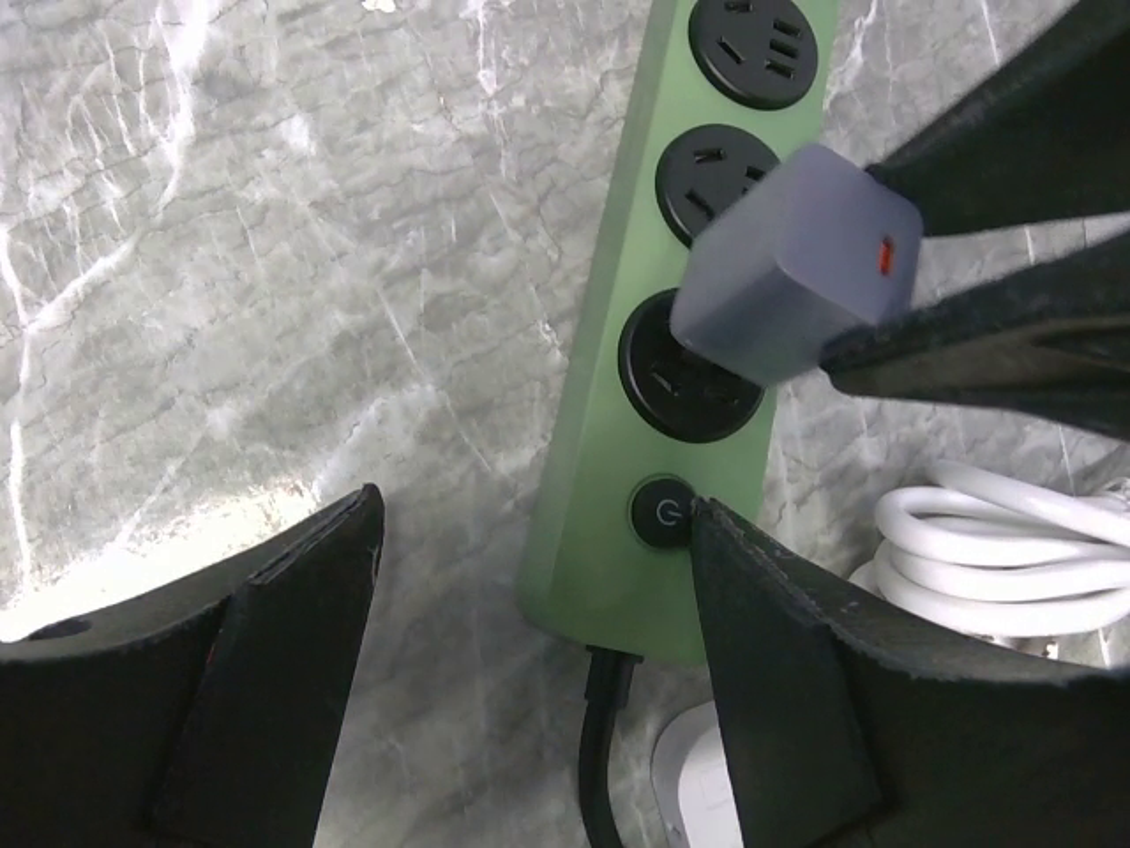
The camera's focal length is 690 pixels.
Q1. Swiping on a touchscreen showing this image from the grey block-shaped plug at (809, 260) straight over to the green power strip at (594, 583), would the swipe go left or right?
A1. left

Q2. In the image, which direction should the grey block-shaped plug at (809, 260) be nudged to increase its distance from the green power strip at (594, 583), left or right?
A2. right

